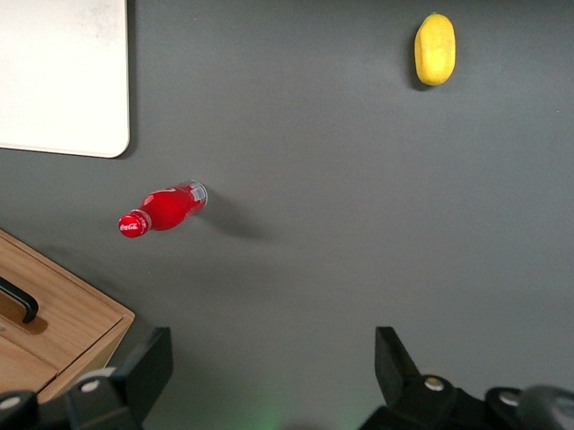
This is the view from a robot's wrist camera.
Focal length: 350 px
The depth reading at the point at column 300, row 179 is 0.526 m.
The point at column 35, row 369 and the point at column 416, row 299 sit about 0.538 m from each other.
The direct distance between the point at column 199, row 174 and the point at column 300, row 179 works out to 0.155 m.
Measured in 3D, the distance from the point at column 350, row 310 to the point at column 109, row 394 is 0.513 m.
